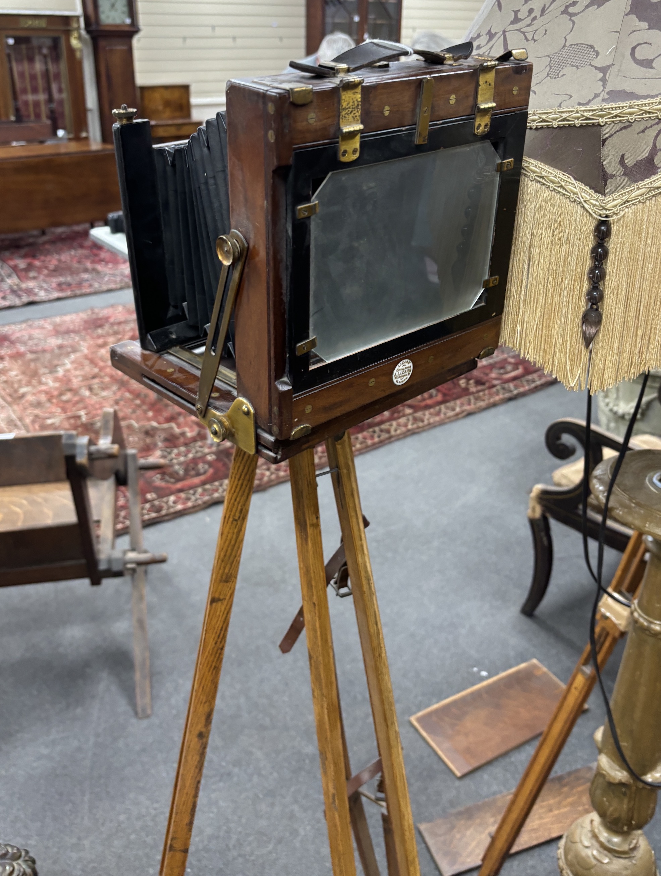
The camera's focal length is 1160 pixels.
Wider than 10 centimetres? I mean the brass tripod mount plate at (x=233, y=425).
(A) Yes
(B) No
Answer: B
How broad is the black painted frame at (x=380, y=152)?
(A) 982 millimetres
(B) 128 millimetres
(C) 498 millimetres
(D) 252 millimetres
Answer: D
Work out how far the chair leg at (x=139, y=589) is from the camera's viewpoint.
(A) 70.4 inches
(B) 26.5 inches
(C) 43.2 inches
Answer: A
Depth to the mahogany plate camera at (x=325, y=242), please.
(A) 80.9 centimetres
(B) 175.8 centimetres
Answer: A
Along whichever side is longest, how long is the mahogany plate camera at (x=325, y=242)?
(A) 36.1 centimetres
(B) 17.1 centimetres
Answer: A
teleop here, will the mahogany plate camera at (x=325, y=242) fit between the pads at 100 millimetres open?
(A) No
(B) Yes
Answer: A
